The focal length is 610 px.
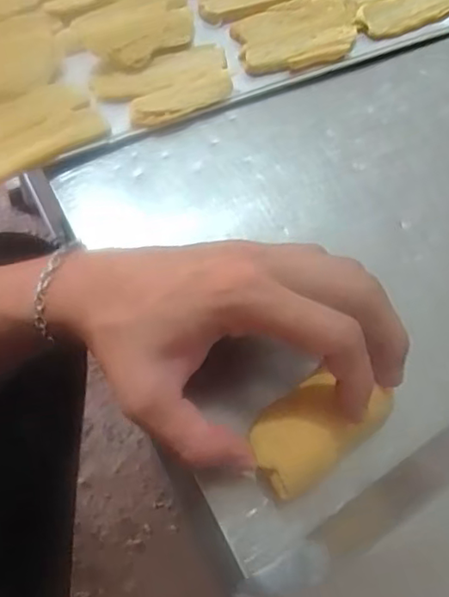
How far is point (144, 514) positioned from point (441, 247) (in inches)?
30.35

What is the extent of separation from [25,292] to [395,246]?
0.740ft

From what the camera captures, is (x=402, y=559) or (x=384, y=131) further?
(x=384, y=131)

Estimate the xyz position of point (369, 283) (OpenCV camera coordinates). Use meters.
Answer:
(0.064, -0.008, 0.293)

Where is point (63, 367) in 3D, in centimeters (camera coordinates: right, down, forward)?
(-11.4, 4.7, 41.6)

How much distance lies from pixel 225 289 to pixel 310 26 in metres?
0.288

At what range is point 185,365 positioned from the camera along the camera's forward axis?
0.287 m

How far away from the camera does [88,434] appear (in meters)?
1.060

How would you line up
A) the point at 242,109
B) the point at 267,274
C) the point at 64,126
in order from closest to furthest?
the point at 267,274 < the point at 64,126 < the point at 242,109

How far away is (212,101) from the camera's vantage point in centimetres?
41.9

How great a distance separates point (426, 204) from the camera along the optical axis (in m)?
0.411

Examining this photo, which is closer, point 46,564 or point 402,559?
point 402,559

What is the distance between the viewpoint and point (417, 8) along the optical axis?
1.633 ft

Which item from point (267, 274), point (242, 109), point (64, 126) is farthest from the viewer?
point (242, 109)

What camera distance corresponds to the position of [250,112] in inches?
16.84

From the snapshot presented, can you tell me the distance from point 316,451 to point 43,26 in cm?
35.5

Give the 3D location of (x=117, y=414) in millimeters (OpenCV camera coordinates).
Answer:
(-197, 206, 1088)

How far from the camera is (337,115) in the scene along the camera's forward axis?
0.437 m

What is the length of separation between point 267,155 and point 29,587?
1.087 feet

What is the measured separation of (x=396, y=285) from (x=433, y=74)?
0.621 feet

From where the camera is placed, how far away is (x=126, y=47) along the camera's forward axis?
0.425m

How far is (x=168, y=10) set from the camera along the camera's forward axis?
44.9 cm
